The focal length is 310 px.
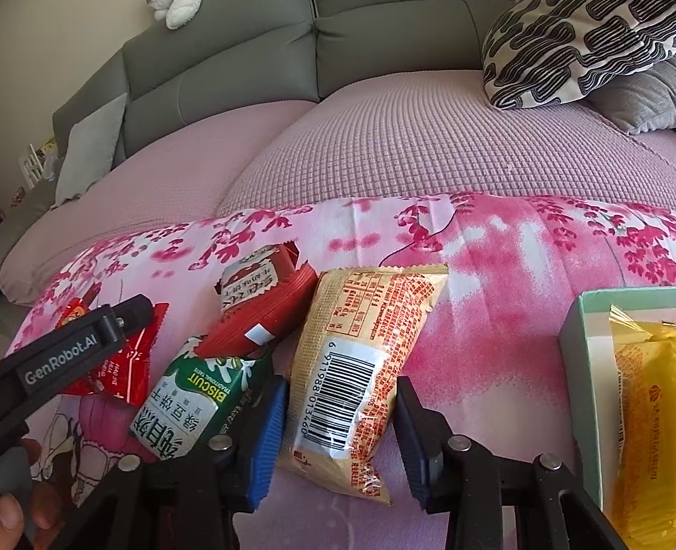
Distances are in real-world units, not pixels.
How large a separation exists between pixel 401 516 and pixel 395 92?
0.517 meters

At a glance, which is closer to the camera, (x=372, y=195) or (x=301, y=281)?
(x=301, y=281)

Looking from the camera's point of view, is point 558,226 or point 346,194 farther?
point 346,194

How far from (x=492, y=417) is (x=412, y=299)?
0.058m

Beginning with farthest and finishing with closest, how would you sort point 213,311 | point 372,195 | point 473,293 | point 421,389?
point 372,195
point 213,311
point 473,293
point 421,389

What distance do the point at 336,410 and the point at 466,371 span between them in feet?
0.206

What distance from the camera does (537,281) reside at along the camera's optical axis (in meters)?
0.141

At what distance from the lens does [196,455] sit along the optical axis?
0.205 ft

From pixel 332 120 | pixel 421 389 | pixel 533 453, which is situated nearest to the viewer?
pixel 533 453

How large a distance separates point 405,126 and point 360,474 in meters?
0.321

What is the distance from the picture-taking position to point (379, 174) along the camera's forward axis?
0.266 meters

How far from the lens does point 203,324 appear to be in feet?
0.585

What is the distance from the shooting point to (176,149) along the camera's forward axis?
0.592 metres

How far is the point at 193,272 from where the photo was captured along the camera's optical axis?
219 millimetres

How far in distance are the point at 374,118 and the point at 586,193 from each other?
0.834 ft

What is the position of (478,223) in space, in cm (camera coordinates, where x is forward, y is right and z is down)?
(18.0, 8.7, -3.3)

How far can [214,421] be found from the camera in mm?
112

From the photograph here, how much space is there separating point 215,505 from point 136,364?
0.373 feet

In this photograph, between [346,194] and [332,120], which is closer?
[346,194]

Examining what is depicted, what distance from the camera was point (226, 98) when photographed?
0.732 metres

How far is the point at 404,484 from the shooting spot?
0.095 metres

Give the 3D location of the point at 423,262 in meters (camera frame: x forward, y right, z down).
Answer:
(0.170, 0.048, -0.007)

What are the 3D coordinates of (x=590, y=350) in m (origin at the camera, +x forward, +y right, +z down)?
(0.106, 0.116, 0.031)
